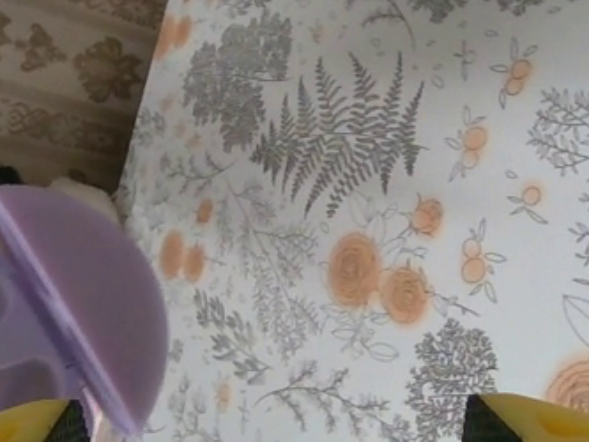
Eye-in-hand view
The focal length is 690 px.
Would moving right or moving left take the gripper toward the lavender charging case located at (53, 312)? -> left
do the fingertips overshoot the lavender charging case located at (53, 312) when the gripper goes 10 mm forward? -> no
